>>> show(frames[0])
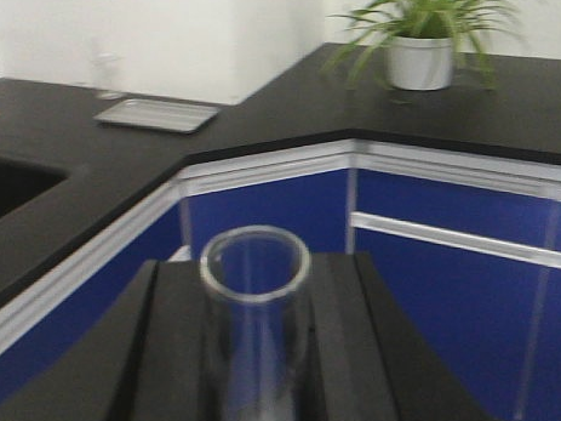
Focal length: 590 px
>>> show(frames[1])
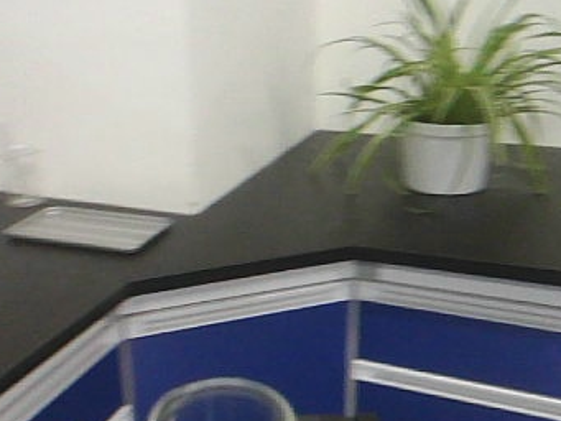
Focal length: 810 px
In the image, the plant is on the right.
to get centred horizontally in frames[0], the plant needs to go left.
